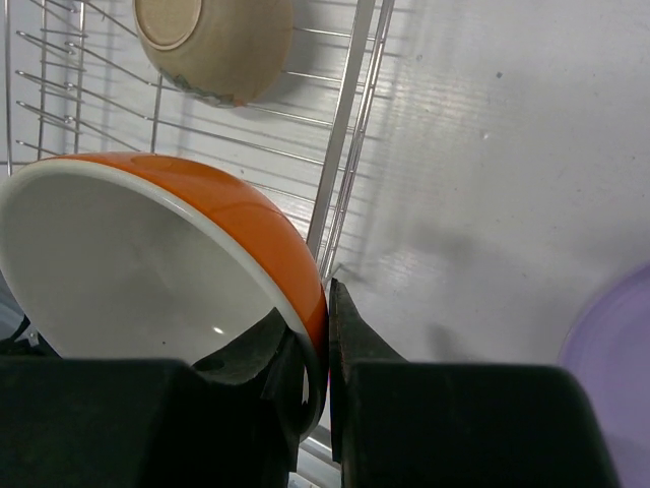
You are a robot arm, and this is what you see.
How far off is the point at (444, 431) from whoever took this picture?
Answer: approximately 3.0 cm
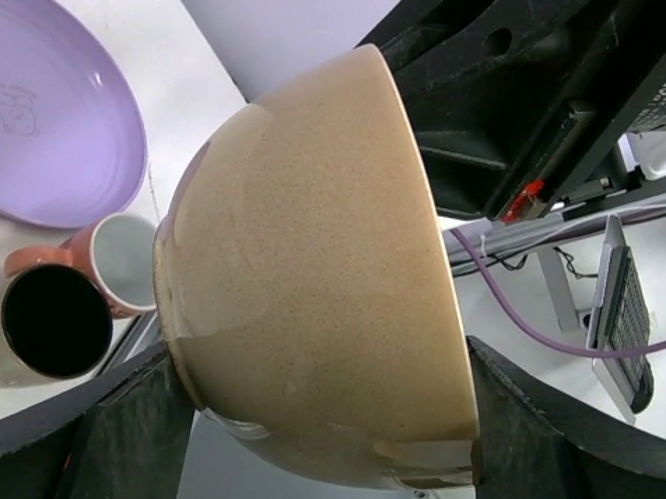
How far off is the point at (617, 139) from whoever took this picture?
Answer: approximately 16.5 cm
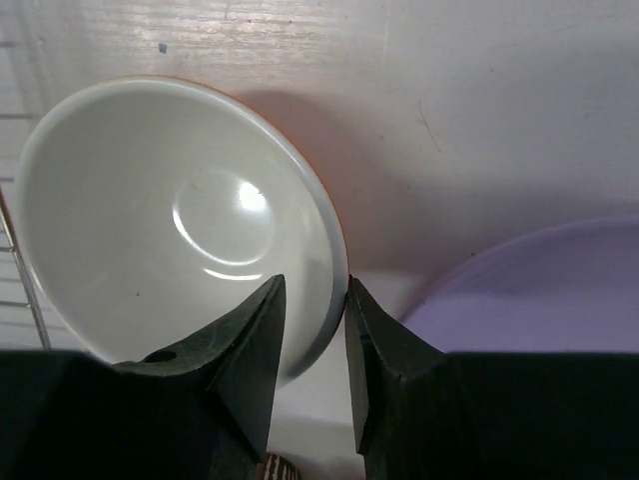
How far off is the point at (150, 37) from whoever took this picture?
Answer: approximately 15.7 cm
